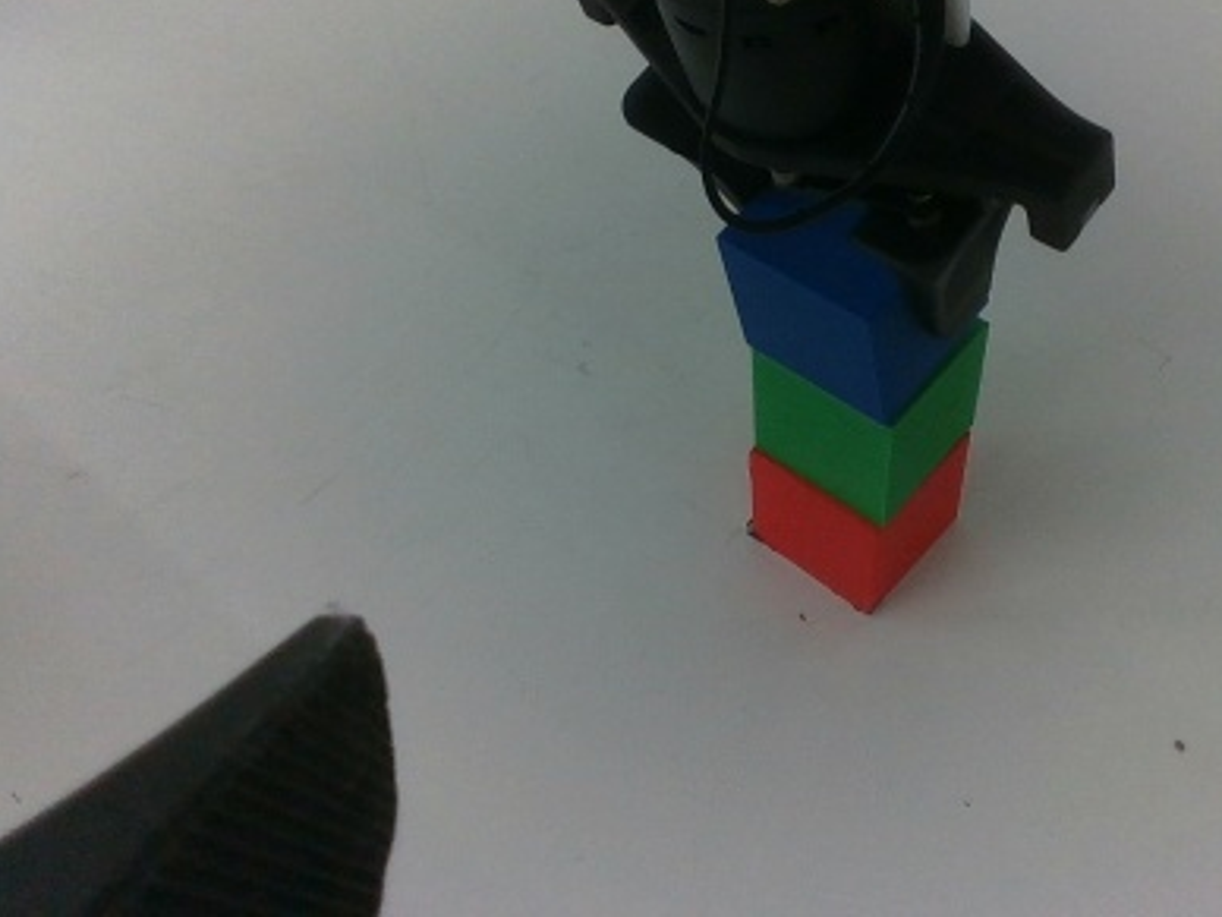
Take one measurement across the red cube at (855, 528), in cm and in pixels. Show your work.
Actual size ~ 6.5 cm
Edge pixels: (754, 533), (949, 524)
Size in the image = sqrt((949 - 754)**2 + (533 - 524)**2) = 195 px
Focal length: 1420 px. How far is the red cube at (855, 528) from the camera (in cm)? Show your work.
Distance = focal length * actual size / size in the image = 1420 * 6.5 / 195 = 47.3 cm
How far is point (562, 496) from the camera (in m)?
0.50
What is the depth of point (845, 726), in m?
0.44
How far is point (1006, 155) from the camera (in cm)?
28.9
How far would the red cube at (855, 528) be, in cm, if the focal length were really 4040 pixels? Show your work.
Distance = focal length * actual size / size in the image = 4040 * 6.5 / 195 = 134.7 cm
